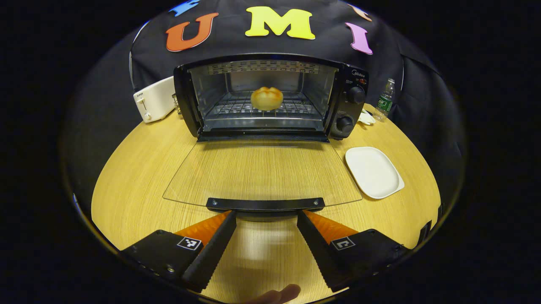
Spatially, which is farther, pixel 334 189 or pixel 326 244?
pixel 334 189

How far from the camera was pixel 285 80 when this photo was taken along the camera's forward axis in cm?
30.7

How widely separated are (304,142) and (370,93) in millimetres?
723

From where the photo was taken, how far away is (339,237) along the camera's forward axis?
7.4 cm

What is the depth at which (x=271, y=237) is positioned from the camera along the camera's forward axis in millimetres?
134

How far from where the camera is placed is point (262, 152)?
23.5cm

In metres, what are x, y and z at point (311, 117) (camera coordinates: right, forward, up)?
(0.079, 0.232, 0.081)

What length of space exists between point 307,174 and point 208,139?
0.618ft

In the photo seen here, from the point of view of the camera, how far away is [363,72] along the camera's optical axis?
0.130 m

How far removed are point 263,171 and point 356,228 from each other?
17.1cm

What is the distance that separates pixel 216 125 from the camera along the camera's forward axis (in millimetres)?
239

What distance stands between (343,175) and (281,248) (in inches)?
6.11

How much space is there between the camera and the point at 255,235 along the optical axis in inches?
5.34

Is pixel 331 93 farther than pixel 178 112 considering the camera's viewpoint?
No

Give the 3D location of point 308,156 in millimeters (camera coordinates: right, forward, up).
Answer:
(68, 226, -2)

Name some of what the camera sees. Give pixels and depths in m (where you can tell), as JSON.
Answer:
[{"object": "white toaster", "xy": [156, 99]}, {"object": "black electric oven", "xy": [270, 97], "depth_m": 0.224}, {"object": "water bottle", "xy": [384, 100]}, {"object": "empty white plate", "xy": [373, 172], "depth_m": 0.193}, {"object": "round wooden table", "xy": [135, 169]}]

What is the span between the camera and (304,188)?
0.598 feet

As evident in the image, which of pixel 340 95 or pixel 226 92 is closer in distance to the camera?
pixel 340 95
